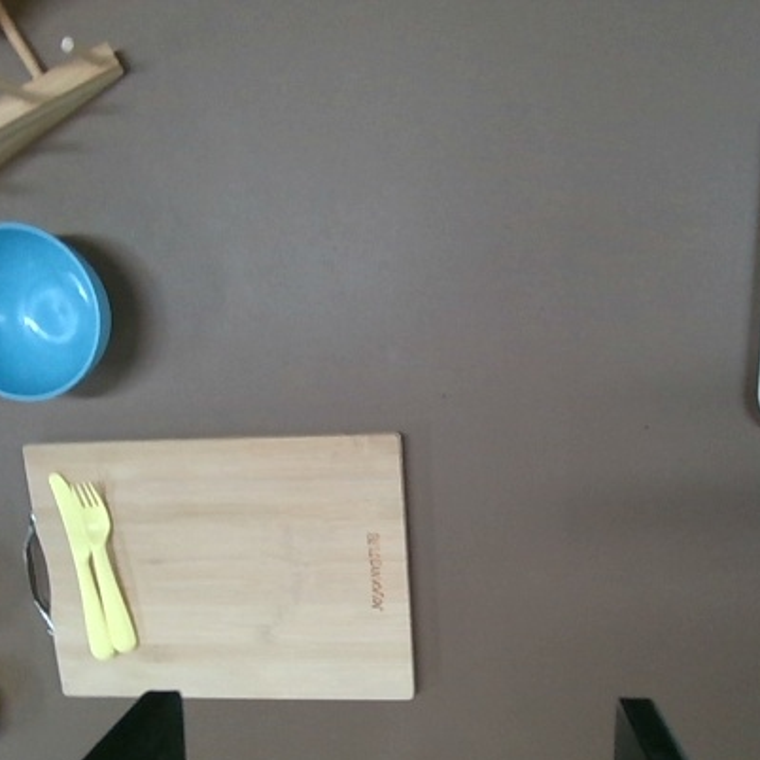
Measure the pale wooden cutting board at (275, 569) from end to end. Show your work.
Real size ≈ 32.3 cm
Endpoints: (49, 575), (406, 566)
Apparent size = √((406 - 49)² + (575 - 566)²) = 357 px
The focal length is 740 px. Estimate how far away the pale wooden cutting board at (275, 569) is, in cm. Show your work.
Depth = focal length × real size / apparent size = 740 × 32.3 / 357 = 67.0 cm
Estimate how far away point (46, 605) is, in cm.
66.9
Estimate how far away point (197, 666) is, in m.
0.660
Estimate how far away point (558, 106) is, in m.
0.554
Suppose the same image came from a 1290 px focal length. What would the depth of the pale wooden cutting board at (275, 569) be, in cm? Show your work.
Depth = focal length × real size / apparent size = 1290 × 32.3 / 357 = 116.7 cm
